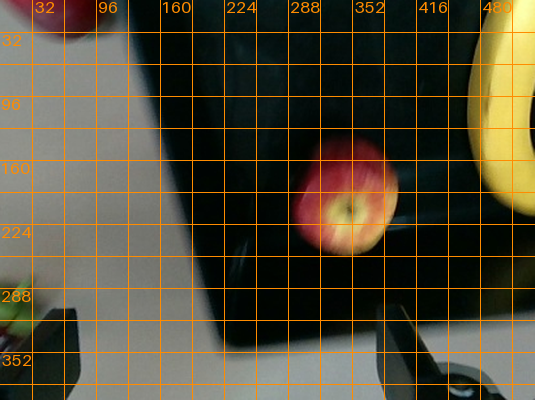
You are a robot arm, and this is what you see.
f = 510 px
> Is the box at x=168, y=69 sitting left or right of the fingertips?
left
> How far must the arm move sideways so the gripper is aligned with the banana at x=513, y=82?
right by 16.5 centimetres
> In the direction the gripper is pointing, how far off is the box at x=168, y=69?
13.0 centimetres
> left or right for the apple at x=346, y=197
right
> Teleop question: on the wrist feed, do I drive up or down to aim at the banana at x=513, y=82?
up
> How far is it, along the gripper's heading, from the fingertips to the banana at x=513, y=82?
15.5 centimetres
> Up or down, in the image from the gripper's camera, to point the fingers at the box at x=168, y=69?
up
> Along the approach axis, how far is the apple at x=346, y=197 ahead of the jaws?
15.4 centimetres
